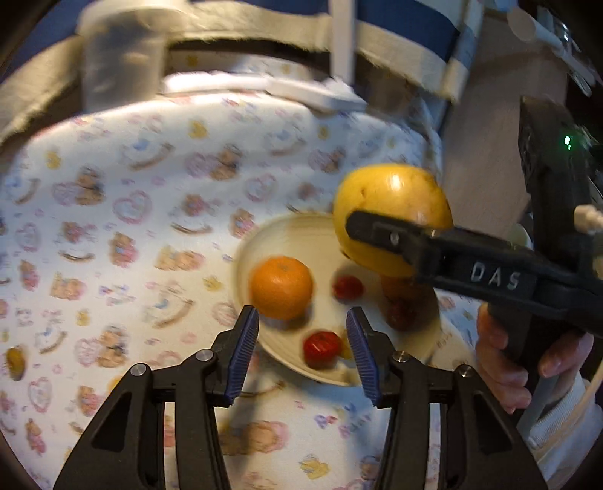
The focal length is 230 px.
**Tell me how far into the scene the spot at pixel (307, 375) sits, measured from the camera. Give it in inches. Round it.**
Depth: 5 inches.

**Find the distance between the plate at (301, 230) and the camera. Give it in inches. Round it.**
It's about 10 inches away.

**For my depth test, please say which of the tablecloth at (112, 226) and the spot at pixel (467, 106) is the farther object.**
It would be the spot at pixel (467, 106).

